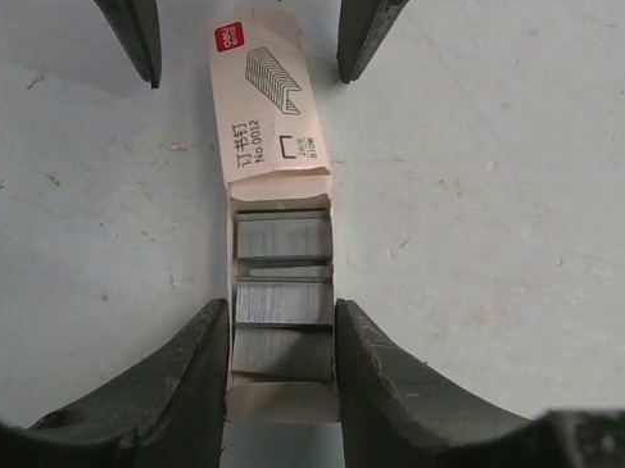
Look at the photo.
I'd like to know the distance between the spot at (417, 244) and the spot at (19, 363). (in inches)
4.6
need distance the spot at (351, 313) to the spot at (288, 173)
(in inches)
1.6
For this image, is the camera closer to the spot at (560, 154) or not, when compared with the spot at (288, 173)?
No.
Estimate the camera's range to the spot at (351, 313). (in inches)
5.1
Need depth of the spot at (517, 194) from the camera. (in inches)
6.5
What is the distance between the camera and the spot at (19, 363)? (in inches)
5.9
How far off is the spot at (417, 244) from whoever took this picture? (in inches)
6.3
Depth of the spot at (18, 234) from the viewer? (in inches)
6.4
